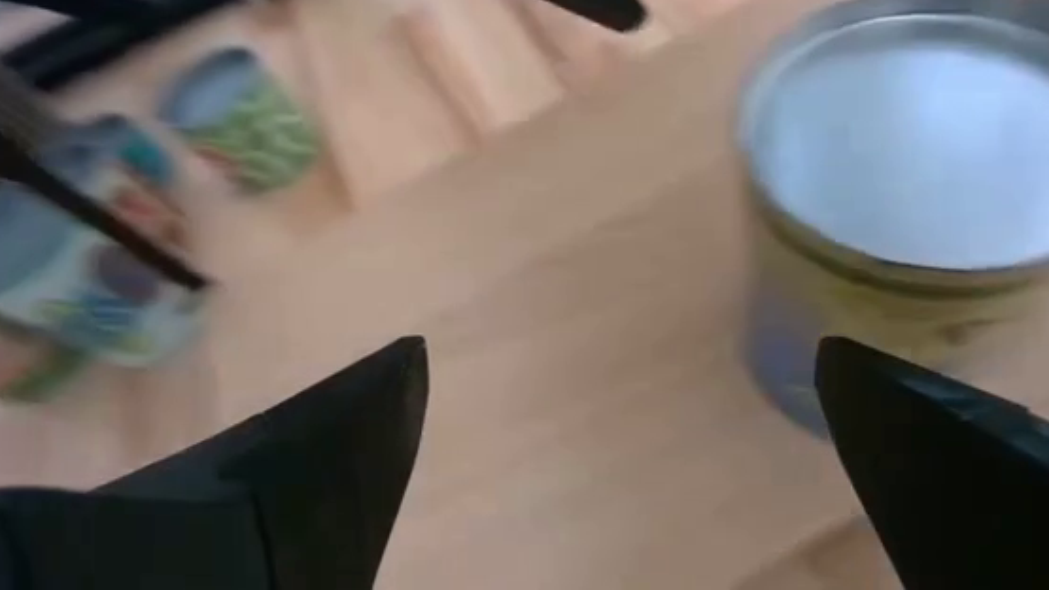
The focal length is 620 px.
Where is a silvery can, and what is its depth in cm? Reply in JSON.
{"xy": [953, 144], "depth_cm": 10.9}
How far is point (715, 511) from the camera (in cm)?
17.3
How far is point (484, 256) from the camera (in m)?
0.24
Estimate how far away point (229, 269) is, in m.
0.34
